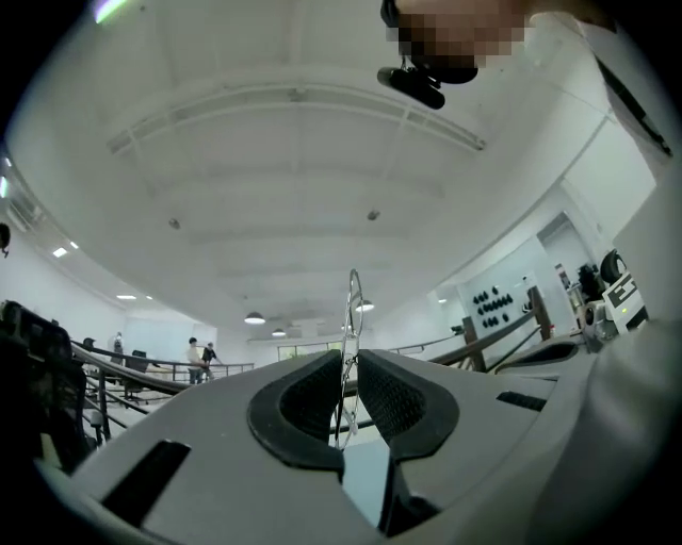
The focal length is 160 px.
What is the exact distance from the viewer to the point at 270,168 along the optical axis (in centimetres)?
201.3

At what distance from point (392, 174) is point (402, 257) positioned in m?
2.640

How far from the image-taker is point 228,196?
7.240ft

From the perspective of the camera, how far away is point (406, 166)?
221.7 cm

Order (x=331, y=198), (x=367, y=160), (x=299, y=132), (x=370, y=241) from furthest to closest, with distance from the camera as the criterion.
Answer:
(x=370, y=241) > (x=331, y=198) > (x=367, y=160) > (x=299, y=132)

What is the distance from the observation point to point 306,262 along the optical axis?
4.163 metres

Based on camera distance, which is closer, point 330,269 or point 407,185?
point 407,185

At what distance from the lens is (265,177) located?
2.107 metres

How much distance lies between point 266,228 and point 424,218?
11.010 ft

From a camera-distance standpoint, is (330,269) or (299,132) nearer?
(299,132)

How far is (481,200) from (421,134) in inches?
53.83

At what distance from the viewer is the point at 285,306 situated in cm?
585.1

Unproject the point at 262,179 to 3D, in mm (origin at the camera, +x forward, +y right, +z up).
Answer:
(2126, -1260, 1438)

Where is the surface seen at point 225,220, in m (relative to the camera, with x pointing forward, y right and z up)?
(2.598, -2.279, 0.988)

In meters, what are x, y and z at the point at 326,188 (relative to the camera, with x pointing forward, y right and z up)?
(2.475, -0.294, 1.380)

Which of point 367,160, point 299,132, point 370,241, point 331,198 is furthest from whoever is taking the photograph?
point 370,241

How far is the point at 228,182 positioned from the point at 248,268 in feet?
7.987

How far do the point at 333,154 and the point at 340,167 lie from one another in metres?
0.235

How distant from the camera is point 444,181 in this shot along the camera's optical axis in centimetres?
247.5

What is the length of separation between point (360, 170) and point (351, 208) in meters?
0.747

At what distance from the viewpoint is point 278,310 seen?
236.39 inches

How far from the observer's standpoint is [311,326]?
240.92 inches

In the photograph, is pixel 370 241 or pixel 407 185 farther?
pixel 370 241
